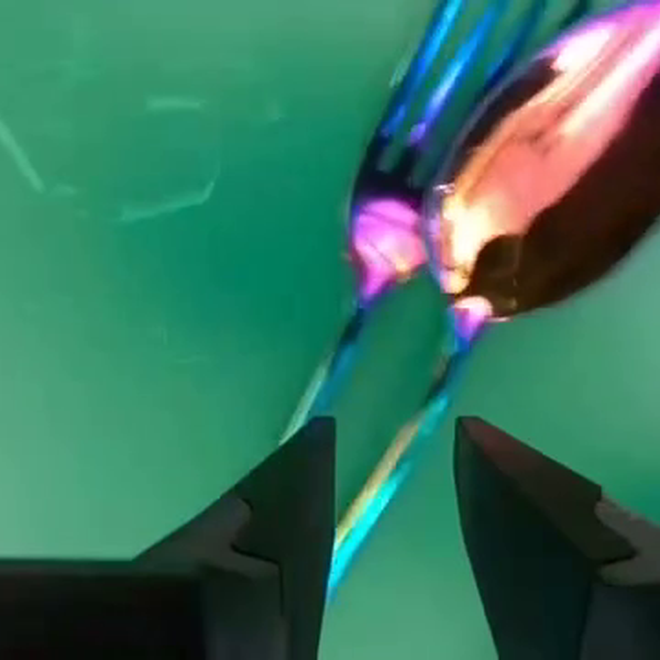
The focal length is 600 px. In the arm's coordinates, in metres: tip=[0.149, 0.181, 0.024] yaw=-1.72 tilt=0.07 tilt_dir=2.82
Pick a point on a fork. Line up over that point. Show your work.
Fork: pixel (387, 233)
Going straight down, the gripper lands at: (388, 366)
Error right in the picture ≈ -0.001 m
Error up in the picture ≈ 0.030 m
Picture right, in the arm's axes = (cos(yaw), sin(yaw)) = (cos(-1.72), sin(-1.72)) = (-0.149, -0.989)
Picture up, in the arm's axes = (-sin(yaw), cos(yaw)) = (0.989, -0.149)
Move = error right × picture right + error up × picture up = -0.001 × (-0.149, -0.989) + 0.030 × (0.989, -0.149) = (0.030, -0.003) m
Goal = tip + move = (0.149, 0.181) + (0.030, -0.003) = (0.179, 0.178) m
Length of the move = √(0.030² + (-0.003)²) = 0.030 m
Already lined up (within 0.02 m)? 0.030 ≥ 0.02, so no
